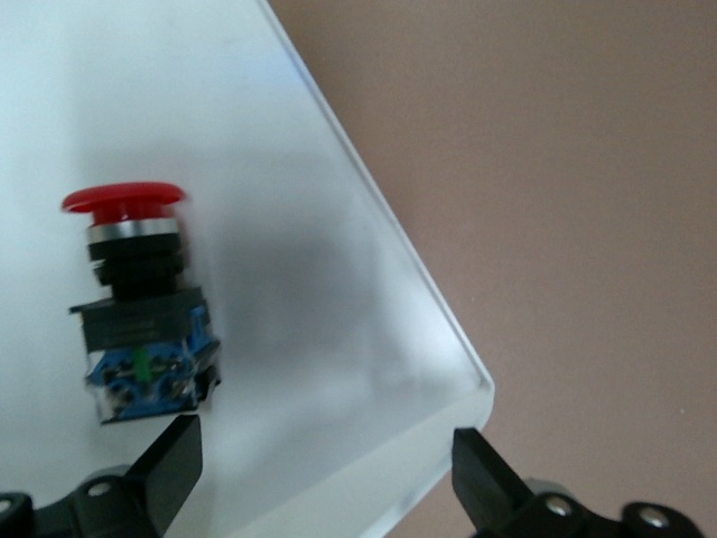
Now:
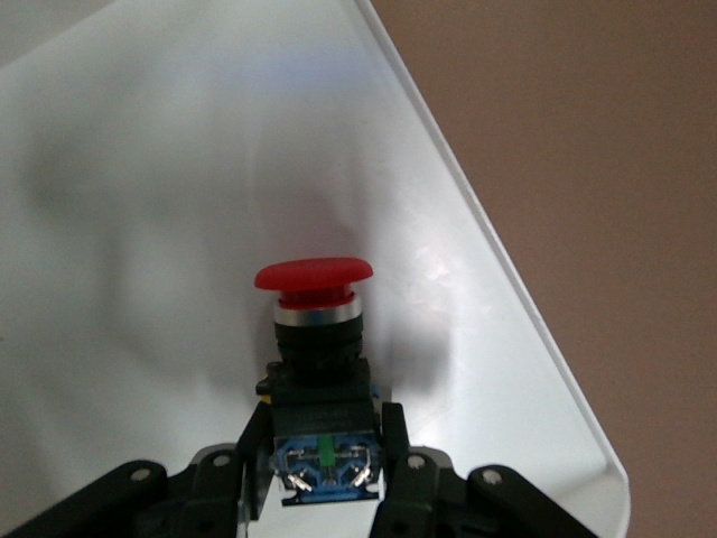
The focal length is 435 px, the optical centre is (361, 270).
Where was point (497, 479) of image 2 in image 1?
on the gripper
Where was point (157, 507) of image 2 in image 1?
on the gripper
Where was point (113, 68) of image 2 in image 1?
out of view
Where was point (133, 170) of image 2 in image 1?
out of view
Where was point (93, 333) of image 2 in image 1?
out of view
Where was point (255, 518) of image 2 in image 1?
on the gripper
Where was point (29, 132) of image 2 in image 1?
out of view
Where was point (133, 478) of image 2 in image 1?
on the gripper
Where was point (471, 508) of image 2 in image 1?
on the gripper
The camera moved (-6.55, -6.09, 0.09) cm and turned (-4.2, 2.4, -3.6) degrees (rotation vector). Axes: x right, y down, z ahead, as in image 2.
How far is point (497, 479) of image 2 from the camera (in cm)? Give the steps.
Match in image 1: it moves with the camera, so can't triangulate
Estimated depth: about 10.6 cm
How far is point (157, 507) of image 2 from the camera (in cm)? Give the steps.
Match in image 1: it moves with the camera, so can't triangulate
Estimated depth: about 10.5 cm
